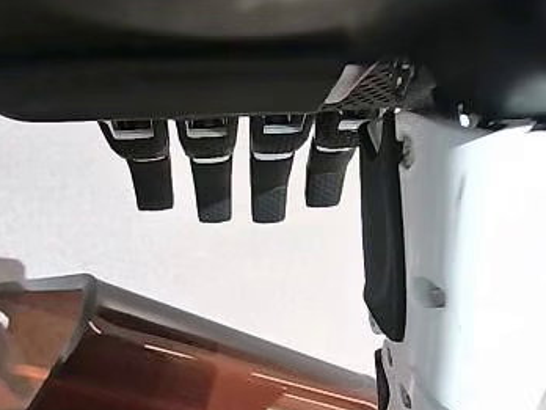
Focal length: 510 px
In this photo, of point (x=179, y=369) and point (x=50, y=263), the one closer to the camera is point (x=179, y=369).
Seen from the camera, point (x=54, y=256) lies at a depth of 23 in.
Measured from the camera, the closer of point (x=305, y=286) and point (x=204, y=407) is point (x=204, y=407).
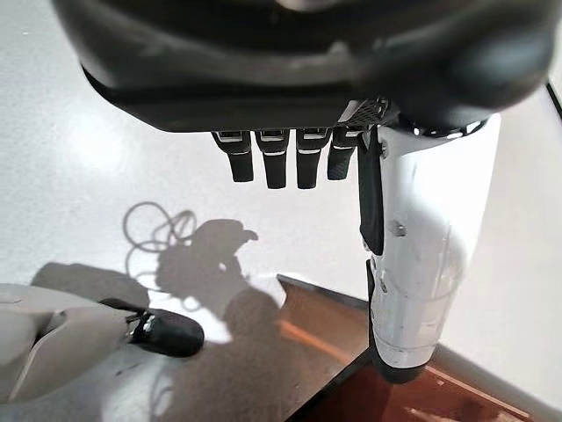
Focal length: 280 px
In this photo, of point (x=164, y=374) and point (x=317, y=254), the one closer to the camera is point (x=164, y=374).
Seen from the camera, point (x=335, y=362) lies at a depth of 22 in.
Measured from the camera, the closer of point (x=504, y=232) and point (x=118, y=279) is point (x=118, y=279).
